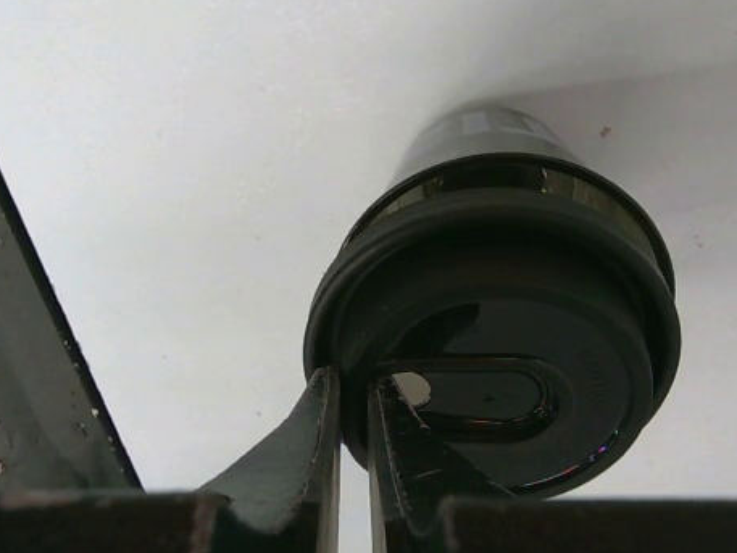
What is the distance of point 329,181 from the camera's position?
0.836 feet

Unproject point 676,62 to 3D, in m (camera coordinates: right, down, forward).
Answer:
(0.105, -0.073, 0.217)

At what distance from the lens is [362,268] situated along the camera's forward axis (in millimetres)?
146

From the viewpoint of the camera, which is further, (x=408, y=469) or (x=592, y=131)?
(x=592, y=131)

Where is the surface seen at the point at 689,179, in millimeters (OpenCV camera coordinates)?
(119, -36, 236)

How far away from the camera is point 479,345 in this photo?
0.467 feet

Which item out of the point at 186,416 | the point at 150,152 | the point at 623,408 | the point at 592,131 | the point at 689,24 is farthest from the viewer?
the point at 186,416

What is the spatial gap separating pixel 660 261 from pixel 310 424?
10.5 centimetres

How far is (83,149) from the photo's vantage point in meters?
0.261

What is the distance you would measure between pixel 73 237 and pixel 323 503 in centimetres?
25.2

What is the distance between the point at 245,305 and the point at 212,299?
0.016 metres

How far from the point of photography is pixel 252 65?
0.773 ft

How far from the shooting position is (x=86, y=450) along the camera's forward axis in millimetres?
352

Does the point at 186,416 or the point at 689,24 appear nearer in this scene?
the point at 689,24

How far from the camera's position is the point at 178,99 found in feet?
0.806

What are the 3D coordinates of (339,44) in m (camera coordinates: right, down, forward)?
(-0.010, -0.083, 0.228)

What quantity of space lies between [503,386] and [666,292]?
0.139 feet

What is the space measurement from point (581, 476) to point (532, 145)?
8.7cm

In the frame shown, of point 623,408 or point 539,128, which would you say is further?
point 539,128

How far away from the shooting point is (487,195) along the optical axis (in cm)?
13.9

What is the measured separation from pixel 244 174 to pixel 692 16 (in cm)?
17.0

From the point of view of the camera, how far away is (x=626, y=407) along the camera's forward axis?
147mm

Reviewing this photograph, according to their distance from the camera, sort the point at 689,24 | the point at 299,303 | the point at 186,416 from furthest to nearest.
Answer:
the point at 186,416
the point at 299,303
the point at 689,24
